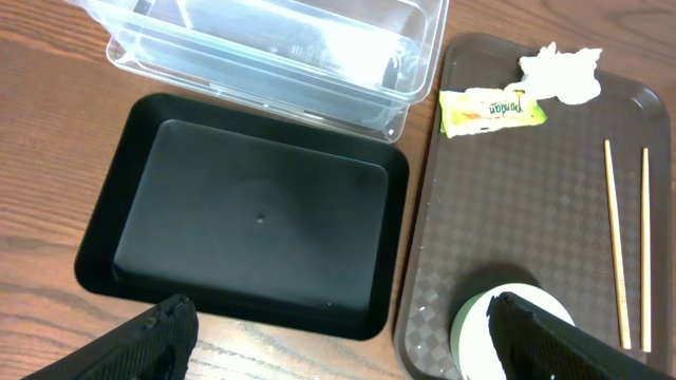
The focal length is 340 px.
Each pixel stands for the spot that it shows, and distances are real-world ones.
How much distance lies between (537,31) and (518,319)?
0.49 metres

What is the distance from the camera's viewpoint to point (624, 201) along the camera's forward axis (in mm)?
410

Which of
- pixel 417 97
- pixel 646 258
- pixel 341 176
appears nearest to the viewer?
pixel 417 97

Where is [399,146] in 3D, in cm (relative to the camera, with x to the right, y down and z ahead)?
(6.6, -5.0, 38.5)

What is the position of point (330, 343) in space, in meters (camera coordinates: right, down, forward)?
(-0.011, 0.147, 0.328)

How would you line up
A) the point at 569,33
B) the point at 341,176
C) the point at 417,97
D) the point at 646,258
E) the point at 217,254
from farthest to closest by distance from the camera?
the point at 569,33
the point at 646,258
the point at 341,176
the point at 217,254
the point at 417,97

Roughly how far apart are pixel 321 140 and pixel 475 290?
22.5 cm

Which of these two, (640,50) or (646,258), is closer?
(646,258)

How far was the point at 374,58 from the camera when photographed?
1.306ft

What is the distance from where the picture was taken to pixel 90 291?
0.923ft

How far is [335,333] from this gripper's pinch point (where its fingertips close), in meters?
0.24

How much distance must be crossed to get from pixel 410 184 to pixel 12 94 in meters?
0.42

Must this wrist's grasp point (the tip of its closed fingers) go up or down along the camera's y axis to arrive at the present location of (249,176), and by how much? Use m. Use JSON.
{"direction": "up", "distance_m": 0.048}

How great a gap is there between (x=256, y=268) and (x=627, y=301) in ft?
1.34

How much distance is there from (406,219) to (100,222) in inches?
11.33

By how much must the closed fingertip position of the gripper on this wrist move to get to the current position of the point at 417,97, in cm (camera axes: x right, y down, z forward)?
(6.6, -11.3, 19.5)

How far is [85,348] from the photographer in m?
0.06

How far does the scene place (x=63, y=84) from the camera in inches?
13.77

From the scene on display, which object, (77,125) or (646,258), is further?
(646,258)

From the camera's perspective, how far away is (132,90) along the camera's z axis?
0.36 metres

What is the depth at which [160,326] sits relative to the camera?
0.08 meters

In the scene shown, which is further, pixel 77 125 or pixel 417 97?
pixel 77 125

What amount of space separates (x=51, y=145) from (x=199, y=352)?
0.817 ft

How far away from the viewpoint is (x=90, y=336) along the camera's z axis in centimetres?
30.3

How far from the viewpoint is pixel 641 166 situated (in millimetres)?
424

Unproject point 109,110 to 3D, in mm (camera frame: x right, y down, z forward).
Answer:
(-239, -83, 350)

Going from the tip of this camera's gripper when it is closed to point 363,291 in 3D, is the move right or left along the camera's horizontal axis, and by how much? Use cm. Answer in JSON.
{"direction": "right", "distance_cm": 2.4}
